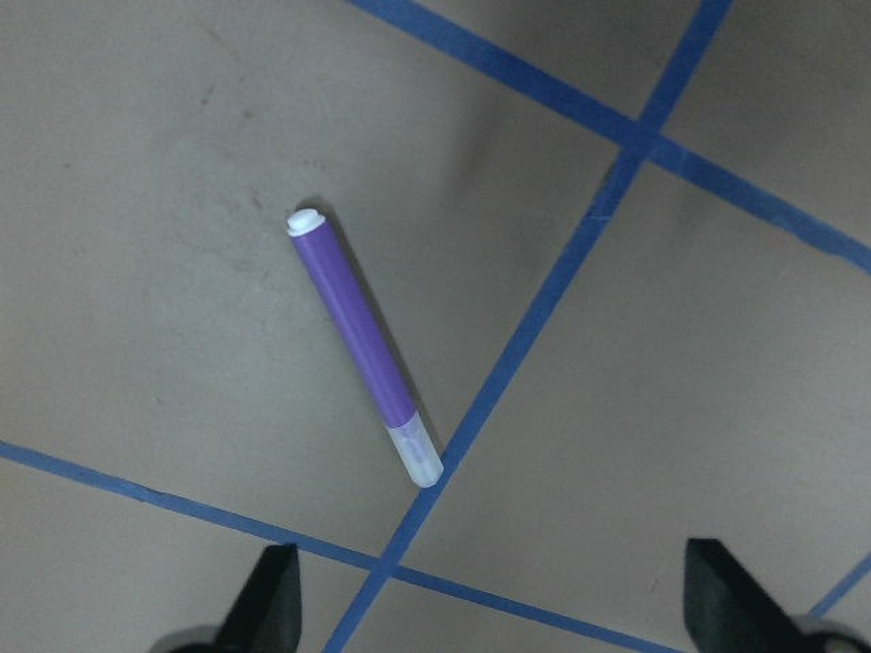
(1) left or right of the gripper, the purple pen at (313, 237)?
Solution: Left.
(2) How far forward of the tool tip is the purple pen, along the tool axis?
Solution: 8.1 cm.
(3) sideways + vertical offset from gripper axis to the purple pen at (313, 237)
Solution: 5.9 cm left / 8.2 cm up.
